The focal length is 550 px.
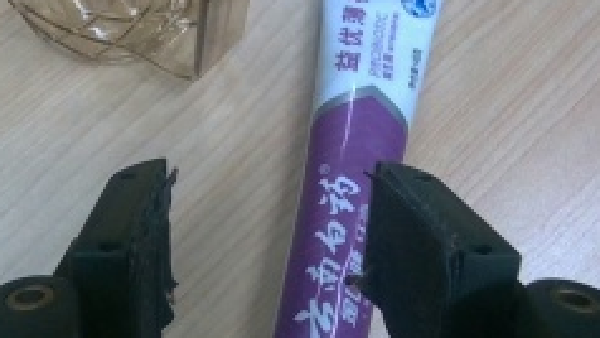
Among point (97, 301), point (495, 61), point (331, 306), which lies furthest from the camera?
point (495, 61)

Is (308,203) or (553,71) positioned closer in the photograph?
(308,203)

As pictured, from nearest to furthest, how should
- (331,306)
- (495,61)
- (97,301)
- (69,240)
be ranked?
(97,301)
(331,306)
(69,240)
(495,61)

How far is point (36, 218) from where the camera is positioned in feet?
0.618

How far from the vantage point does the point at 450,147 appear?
0.209 m

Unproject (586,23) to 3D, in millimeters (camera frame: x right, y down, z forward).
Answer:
(107, -55, 227)

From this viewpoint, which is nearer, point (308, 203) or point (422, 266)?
point (422, 266)

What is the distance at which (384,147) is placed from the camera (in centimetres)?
18.4

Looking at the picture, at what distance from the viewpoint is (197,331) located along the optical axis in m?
0.185

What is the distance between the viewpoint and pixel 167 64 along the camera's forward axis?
196 mm

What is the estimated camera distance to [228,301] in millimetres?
189

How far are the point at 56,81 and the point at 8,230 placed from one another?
5.9 centimetres

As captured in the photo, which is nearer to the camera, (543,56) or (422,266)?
(422,266)

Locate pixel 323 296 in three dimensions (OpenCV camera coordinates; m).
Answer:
(0.007, 0.038, 0.165)

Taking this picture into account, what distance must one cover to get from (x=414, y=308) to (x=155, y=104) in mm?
143

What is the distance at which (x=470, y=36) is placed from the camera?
8.70 inches

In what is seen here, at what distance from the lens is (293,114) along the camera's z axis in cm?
20.7

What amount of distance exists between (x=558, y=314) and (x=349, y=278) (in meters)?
0.099

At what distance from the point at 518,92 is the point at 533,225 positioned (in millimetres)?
50

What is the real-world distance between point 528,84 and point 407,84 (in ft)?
0.177

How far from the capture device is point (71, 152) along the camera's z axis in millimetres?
195

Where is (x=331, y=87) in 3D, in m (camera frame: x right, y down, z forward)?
(0.010, -0.028, 0.191)

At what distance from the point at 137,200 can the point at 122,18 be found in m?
0.107
